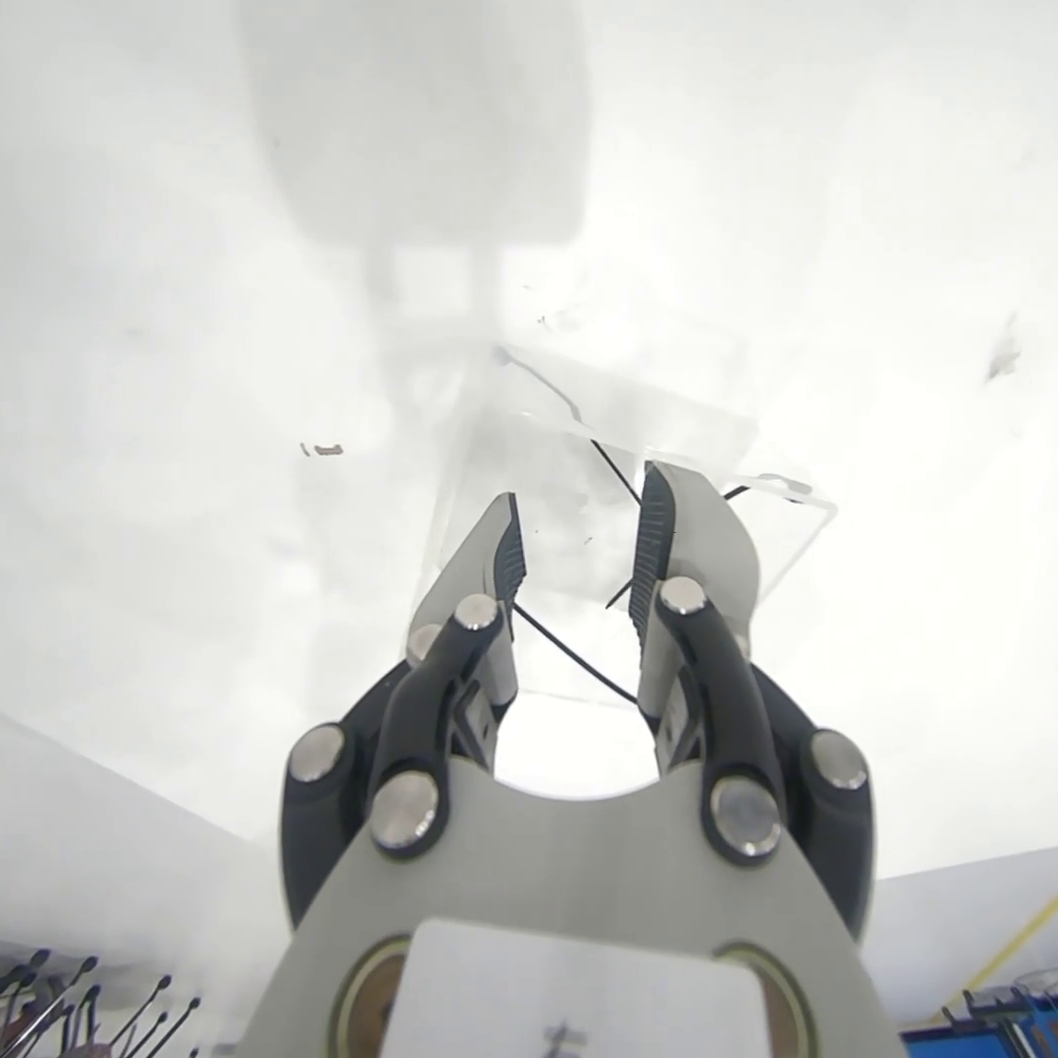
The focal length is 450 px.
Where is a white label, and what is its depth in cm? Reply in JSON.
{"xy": [480, 990], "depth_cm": 4.4}
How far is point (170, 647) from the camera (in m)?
0.18
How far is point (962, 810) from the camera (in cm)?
31.2
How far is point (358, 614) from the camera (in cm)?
17.8
